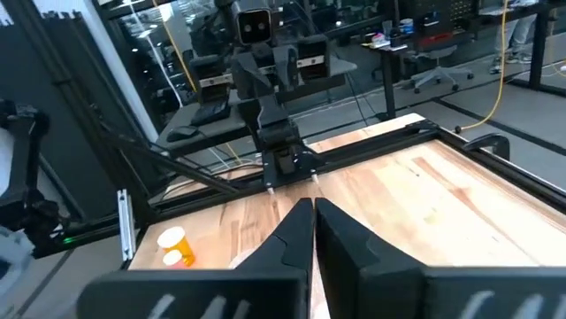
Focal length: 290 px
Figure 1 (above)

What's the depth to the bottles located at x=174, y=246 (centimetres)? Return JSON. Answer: {"estimate_cm": 48}
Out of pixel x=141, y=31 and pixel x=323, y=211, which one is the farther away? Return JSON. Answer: {"estimate": "pixel x=141, y=31"}
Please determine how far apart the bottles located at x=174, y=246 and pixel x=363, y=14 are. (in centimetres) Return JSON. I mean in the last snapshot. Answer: {"estimate_cm": 343}
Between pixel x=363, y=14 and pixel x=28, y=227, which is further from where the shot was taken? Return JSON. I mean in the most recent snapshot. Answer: {"estimate": "pixel x=363, y=14"}
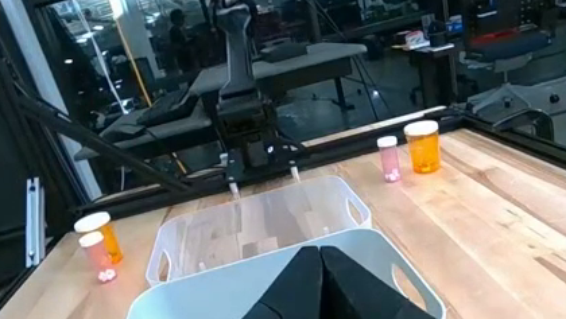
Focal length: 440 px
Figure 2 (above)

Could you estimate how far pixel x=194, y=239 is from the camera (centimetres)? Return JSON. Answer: {"estimate_cm": 59}
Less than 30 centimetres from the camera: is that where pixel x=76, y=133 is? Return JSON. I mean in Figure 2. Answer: {"estimate": false}
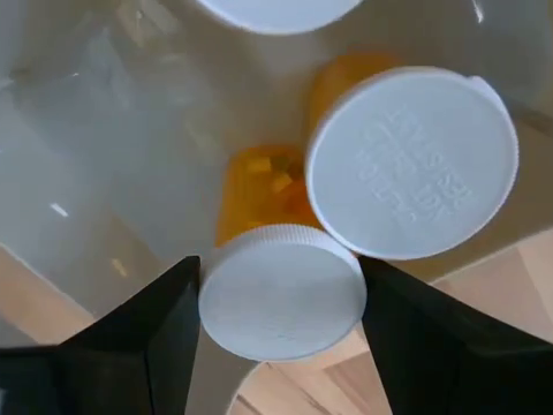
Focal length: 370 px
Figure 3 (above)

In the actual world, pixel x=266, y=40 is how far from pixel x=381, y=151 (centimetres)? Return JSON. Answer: {"estimate_cm": 7}
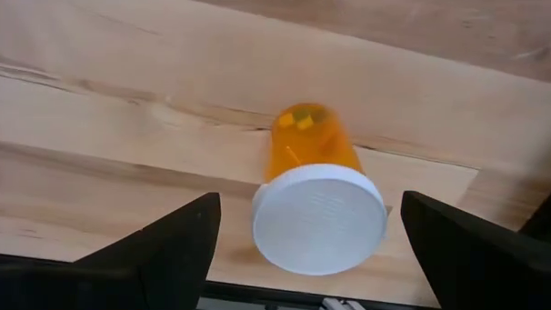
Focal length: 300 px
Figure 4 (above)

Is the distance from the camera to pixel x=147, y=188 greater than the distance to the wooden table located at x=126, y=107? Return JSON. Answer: {"estimate": true}
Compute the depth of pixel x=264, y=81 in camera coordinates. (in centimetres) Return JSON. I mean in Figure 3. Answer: {"estimate_cm": 14}
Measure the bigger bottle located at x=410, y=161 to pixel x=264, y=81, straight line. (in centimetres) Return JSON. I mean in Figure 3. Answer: {"estimate_cm": 7}
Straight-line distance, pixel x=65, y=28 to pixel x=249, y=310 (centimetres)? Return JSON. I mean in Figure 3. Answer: {"estimate_cm": 12}
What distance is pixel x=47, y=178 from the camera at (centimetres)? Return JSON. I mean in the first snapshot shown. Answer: {"estimate_cm": 235}
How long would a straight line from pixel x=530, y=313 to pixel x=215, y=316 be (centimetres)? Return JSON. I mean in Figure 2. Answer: {"estimate_cm": 24}
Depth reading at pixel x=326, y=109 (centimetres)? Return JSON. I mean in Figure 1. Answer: {"estimate_cm": 355}
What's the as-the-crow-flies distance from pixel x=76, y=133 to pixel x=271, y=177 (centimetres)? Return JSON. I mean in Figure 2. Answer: {"estimate_cm": 32}
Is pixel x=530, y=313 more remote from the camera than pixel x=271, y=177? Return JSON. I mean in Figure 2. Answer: {"estimate": false}
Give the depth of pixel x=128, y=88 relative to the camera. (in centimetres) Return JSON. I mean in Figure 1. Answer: {"estimate_cm": 316}
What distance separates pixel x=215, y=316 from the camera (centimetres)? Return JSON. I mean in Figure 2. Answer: {"estimate_cm": 34}
